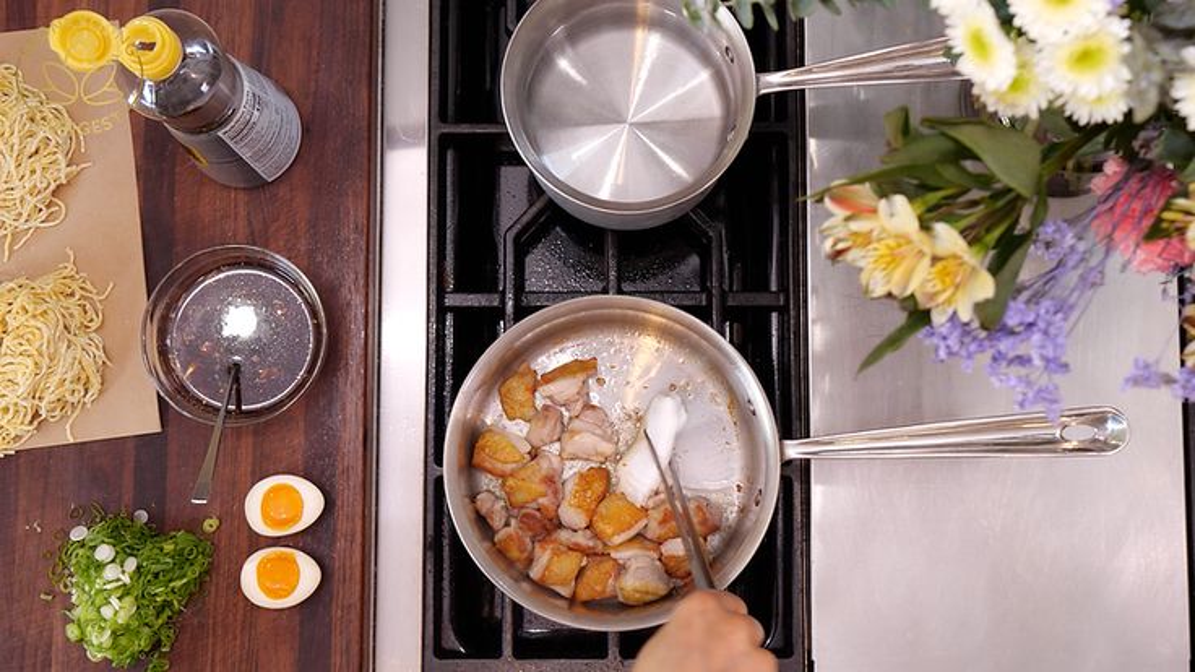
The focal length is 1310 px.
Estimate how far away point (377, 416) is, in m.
0.894
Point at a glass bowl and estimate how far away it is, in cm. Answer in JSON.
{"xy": [234, 331], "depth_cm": 88.4}
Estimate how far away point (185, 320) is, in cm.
87.9
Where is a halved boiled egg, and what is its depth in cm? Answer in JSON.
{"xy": [278, 577], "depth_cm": 85.3}
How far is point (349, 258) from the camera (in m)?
0.890
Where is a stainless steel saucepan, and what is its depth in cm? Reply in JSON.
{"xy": [707, 442], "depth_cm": 90.5}
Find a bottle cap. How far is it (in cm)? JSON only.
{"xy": [116, 44], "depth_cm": 76.6}
